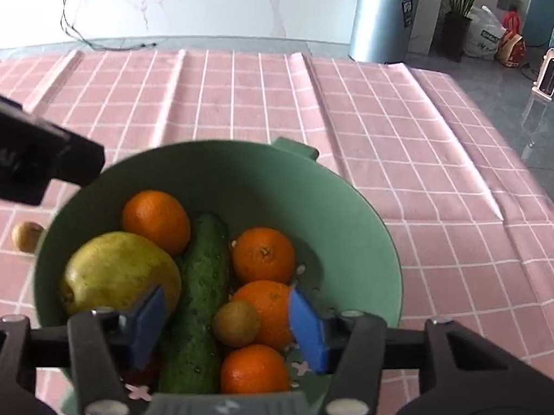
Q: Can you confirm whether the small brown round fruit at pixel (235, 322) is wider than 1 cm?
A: yes
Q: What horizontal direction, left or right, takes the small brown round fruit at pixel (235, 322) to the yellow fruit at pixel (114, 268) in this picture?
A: left
